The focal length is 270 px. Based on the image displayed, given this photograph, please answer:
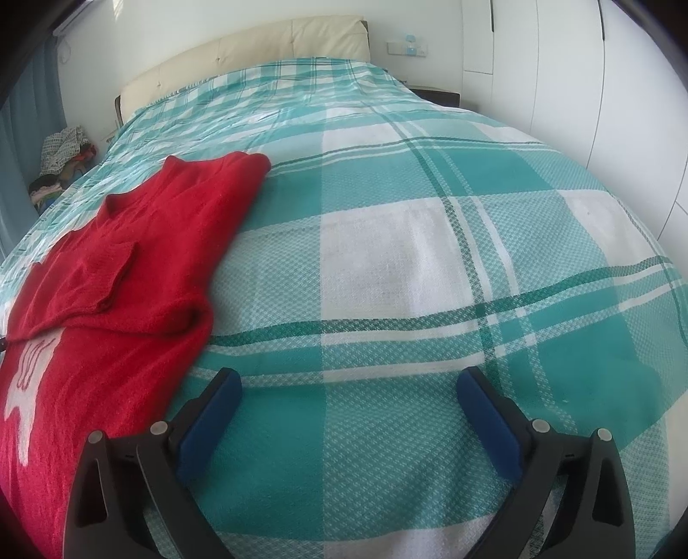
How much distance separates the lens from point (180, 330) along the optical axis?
0.116 metres

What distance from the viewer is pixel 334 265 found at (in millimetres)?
133

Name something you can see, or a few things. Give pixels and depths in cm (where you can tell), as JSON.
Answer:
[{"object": "headboard", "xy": [241, 59]}, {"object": "partly folded sweater", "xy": [128, 267], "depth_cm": 14.2}]

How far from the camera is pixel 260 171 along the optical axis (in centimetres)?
17.7

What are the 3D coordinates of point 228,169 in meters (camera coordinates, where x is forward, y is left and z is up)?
(0.171, 0.091, 0.096)

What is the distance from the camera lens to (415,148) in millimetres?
195

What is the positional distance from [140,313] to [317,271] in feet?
0.347

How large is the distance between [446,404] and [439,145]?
0.678 feet

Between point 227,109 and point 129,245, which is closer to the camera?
point 129,245

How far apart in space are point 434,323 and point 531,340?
0.147 ft

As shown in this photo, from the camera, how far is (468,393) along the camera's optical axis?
82 millimetres

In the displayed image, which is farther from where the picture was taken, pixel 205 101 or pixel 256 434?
pixel 205 101

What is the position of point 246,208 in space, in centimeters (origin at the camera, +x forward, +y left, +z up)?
(16.8, 7.1, 6.0)

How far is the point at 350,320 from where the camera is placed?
111mm

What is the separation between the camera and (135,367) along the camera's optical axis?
95mm

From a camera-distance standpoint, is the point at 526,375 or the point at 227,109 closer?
the point at 526,375

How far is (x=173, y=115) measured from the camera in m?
0.896
